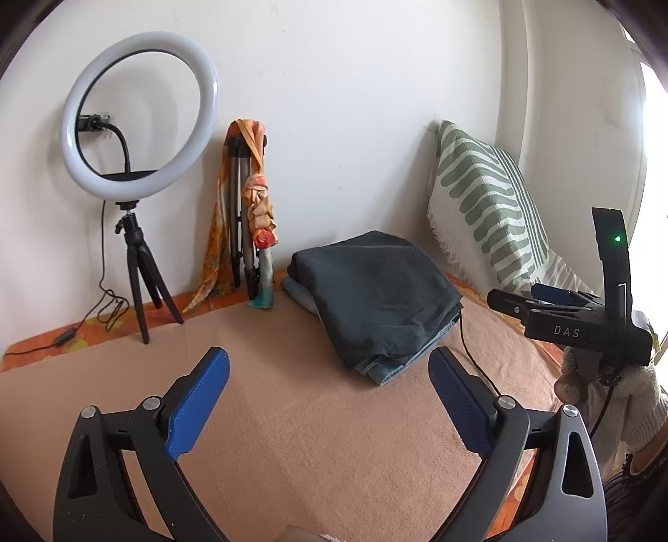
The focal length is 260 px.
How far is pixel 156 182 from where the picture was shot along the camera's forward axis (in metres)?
0.27

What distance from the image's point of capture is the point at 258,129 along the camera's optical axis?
33.7cm

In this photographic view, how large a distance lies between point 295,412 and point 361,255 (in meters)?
0.31

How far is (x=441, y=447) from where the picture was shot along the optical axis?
25.0 centimetres

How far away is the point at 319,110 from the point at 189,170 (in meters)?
0.28

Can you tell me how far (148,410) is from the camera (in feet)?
0.20

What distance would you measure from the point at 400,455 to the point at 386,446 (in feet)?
0.07

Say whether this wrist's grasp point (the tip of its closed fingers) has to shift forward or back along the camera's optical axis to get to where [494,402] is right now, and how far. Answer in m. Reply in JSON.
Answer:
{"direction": "back", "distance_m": 0.063}

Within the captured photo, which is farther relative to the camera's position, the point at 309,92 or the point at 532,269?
the point at 532,269

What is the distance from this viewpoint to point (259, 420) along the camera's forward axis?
0.27 meters

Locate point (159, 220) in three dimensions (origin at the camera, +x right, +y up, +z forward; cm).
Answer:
(-30.6, 10.4, 38.1)

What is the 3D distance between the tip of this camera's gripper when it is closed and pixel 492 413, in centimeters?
8.7

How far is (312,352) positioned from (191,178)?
0.36 metres

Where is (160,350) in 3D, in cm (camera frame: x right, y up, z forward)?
(-27.3, -11.7, 33.7)

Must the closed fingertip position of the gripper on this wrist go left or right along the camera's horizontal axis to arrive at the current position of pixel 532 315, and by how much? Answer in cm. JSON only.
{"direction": "right", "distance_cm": 13.6}

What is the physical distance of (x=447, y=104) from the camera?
2.008ft

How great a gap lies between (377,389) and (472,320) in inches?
11.46

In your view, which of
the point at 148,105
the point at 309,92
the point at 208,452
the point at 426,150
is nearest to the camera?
the point at 208,452

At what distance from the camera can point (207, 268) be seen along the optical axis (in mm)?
464

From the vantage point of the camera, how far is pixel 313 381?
1.103ft

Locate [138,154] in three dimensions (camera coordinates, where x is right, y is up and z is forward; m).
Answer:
(-0.316, 0.205, 0.299)

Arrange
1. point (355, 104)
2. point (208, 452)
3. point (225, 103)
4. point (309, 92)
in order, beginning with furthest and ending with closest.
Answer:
point (355, 104)
point (309, 92)
point (225, 103)
point (208, 452)

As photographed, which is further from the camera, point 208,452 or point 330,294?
point 330,294

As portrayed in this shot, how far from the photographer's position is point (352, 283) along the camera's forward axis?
42.5 cm

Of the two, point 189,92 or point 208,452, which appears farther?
point 189,92

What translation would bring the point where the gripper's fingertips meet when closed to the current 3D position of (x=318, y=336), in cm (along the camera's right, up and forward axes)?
(-1.8, -6.2, 28.3)

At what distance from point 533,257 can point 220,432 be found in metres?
1.03
